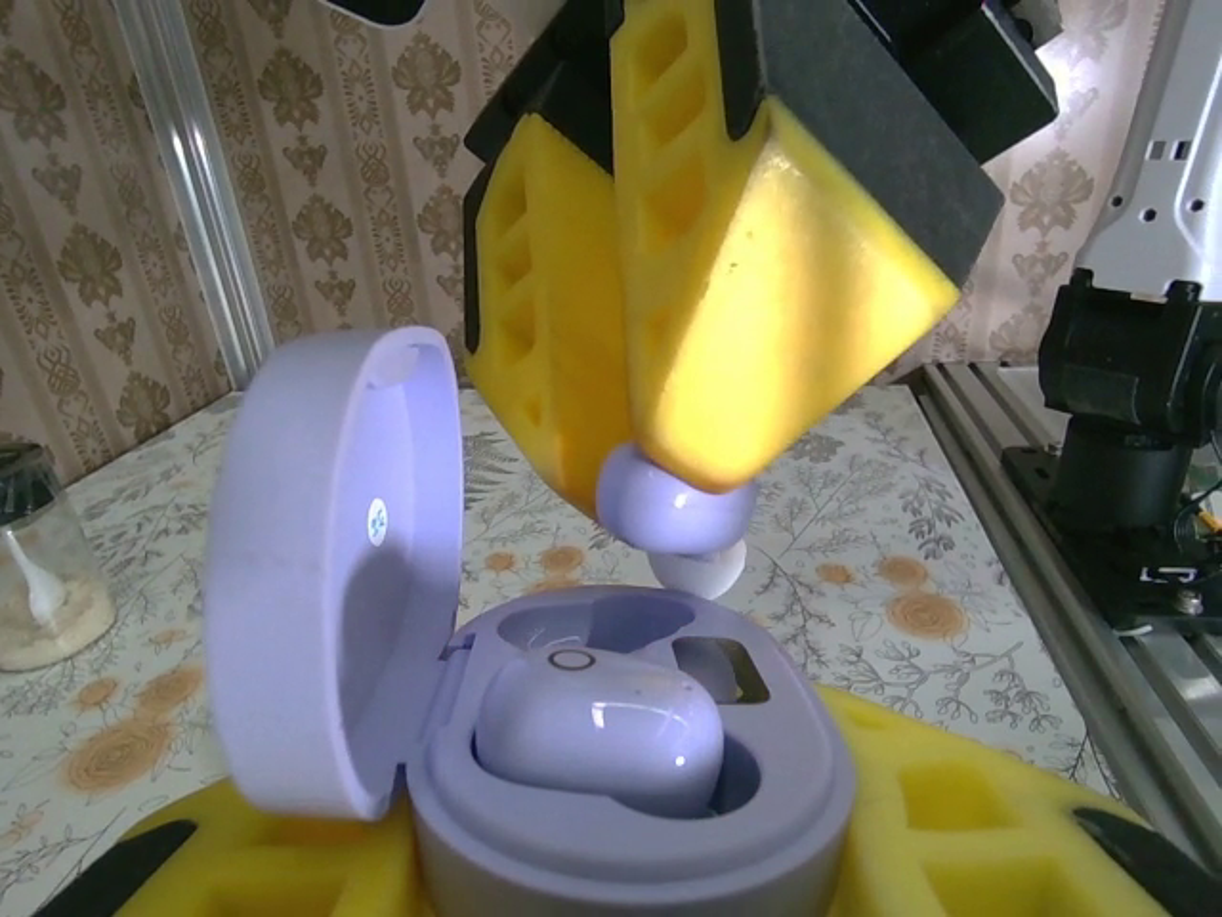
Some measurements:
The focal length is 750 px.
(1) If the picture were rotated 270 degrees clockwise, would the lilac earbud at column 575, row 717 appear above or below the black lid?
Solution: Above
(2) Would the NumPy slice img[:, :img.shape[1] // 2] include the part of the lilac charging case at column 312, row 669?
Solution: Yes
(3) Does the black lid sit sideways between the lilac earbud at column 575, row 717 and the image's right edge?
Solution: No
(4) If a marble started at the lilac charging case at column 312, row 669 and rolled straight toward the right edge of the photo, would it cross the photo's centre line?
Solution: Yes
